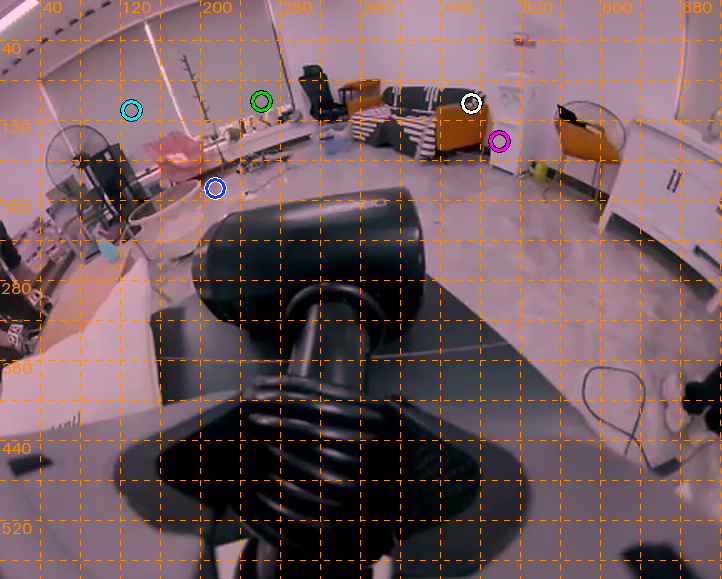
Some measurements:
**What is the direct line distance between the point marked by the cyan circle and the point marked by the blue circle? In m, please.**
1.89

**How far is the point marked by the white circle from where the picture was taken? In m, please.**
2.00

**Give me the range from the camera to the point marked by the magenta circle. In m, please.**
1.90

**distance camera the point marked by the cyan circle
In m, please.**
1.97

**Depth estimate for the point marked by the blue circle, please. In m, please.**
2.61

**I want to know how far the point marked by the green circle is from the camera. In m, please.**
2.94

